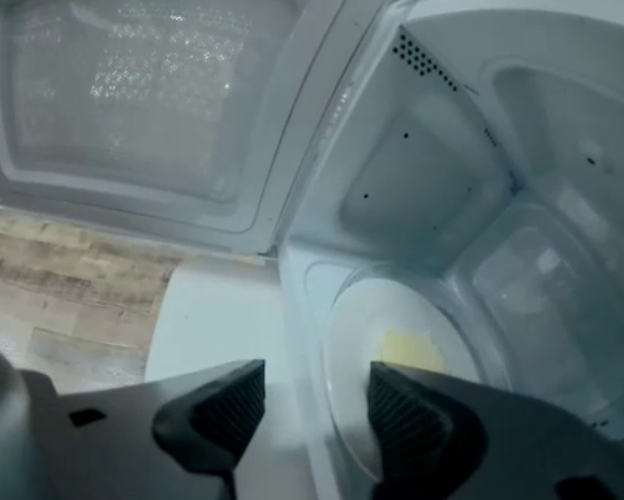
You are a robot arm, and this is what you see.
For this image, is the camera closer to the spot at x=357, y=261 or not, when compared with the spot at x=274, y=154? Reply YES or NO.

NO.

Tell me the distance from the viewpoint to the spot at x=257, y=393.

~8.1 centimetres.

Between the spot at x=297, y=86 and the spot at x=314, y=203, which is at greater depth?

The spot at x=314, y=203.

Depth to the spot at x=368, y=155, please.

~13.4 centimetres.

